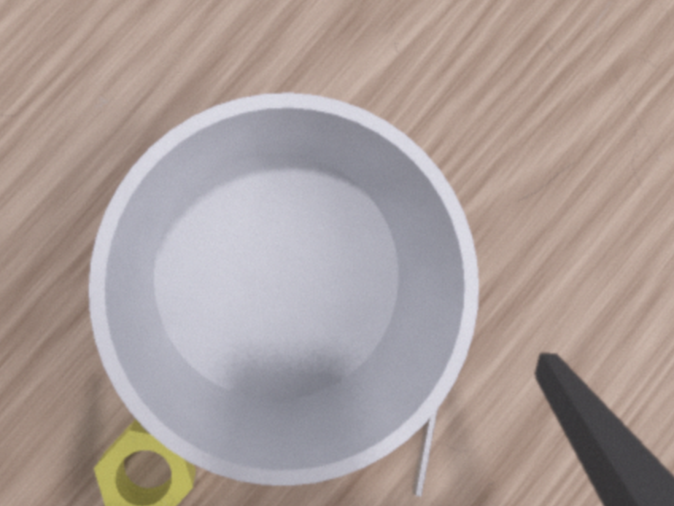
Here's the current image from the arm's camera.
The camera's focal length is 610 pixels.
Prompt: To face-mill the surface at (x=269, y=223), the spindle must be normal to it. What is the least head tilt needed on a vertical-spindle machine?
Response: 0°

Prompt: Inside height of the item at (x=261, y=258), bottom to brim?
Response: 1.8 inches

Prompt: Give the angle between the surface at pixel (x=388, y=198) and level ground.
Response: 79°

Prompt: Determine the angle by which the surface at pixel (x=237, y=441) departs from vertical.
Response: 5°

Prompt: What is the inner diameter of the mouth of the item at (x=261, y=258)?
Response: 3.6 inches

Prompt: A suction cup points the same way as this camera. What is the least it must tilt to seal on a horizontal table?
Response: 9°

